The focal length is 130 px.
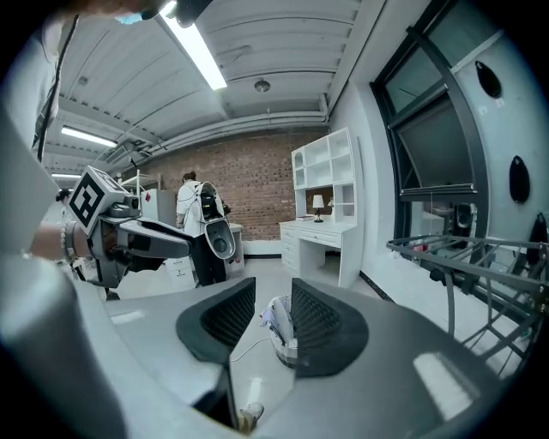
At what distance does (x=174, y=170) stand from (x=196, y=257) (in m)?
2.18

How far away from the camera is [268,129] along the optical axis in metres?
2.23

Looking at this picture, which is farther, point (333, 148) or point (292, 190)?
point (292, 190)

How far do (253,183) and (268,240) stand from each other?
1.09m

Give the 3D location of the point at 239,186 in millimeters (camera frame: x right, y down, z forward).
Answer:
(-572, -429, 2351)

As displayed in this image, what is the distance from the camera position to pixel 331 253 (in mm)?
2221

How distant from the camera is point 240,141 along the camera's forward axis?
7.493 ft

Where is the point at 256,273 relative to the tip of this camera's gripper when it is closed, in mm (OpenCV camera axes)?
(-214, 910, 1721)

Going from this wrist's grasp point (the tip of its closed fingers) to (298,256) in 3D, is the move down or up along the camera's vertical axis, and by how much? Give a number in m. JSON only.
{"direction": "down", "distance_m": 0.562}

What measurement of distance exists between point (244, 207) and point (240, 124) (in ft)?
4.81

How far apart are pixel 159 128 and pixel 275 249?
3.43 meters

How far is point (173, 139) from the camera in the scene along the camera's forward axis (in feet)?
6.57

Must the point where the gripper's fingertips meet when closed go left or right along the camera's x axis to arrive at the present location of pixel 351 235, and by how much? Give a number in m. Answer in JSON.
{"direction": "right", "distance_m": 0.840}

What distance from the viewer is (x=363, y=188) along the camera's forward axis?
137.0 cm

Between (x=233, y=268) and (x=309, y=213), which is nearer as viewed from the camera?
(x=233, y=268)

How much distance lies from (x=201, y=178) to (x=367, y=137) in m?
2.78

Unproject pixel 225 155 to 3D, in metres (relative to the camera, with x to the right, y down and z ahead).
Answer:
(-0.874, -1.038, 2.326)

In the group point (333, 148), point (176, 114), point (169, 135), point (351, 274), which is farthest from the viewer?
point (169, 135)

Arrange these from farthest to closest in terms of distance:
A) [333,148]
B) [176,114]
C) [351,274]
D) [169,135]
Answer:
1. [169,135]
2. [176,114]
3. [333,148]
4. [351,274]

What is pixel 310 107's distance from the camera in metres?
2.03

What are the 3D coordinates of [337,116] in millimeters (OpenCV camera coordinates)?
(1103, -1546, 1742)

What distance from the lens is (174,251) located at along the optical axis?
0.535ft

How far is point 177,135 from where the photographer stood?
239.0 cm

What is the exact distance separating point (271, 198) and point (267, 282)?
1379mm

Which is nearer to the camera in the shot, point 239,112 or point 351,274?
point 351,274

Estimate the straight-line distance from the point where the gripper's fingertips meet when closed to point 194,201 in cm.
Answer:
143.9

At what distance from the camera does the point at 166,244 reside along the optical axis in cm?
15.5
